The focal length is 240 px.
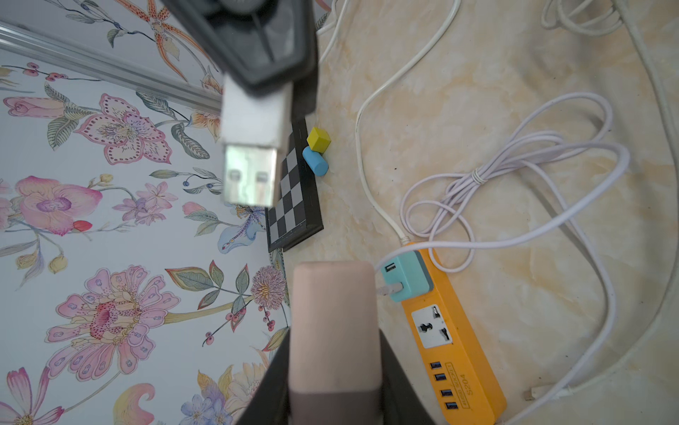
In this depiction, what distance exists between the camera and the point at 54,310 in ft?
1.11

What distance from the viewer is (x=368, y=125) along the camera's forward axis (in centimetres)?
37.2

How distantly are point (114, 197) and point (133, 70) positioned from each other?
0.30 m

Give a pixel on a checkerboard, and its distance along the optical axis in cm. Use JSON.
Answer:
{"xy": [293, 198], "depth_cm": 46.2}

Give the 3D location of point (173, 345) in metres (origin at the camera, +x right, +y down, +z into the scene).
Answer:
(-0.269, 0.214, 0.395)

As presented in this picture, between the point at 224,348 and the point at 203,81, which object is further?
the point at 203,81

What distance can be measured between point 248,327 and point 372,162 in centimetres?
38.3

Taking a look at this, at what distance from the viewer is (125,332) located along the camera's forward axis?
0.37 metres

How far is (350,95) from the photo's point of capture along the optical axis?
1.352 ft

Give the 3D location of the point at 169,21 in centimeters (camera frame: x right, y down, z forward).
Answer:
(-34.7, -36.2, 49.5)

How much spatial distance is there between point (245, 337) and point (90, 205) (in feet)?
1.15

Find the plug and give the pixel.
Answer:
(252, 162)

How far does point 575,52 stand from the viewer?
19.7cm

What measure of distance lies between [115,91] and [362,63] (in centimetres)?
55.5

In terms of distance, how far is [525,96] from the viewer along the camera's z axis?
0.22 metres

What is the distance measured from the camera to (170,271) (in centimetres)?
44.0

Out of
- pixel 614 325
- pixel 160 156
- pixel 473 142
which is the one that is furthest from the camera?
pixel 160 156

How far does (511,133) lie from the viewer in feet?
0.74

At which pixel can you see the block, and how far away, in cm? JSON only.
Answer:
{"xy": [319, 140], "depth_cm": 43.3}

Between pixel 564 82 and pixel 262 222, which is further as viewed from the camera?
pixel 262 222
